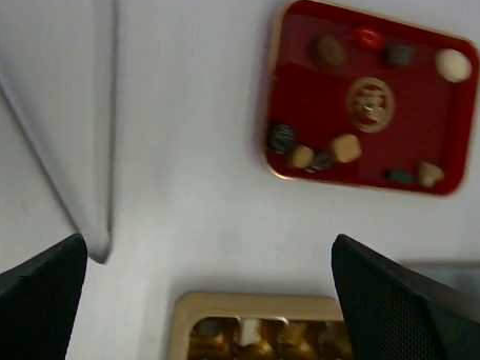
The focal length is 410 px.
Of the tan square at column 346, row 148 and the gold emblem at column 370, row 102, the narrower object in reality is the tan square.
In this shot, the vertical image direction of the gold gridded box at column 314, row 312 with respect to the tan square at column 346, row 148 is down.
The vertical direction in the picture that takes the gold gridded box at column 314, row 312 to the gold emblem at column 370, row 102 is up.
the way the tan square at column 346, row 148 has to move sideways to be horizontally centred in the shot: left.
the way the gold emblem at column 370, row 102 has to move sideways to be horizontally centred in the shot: left.
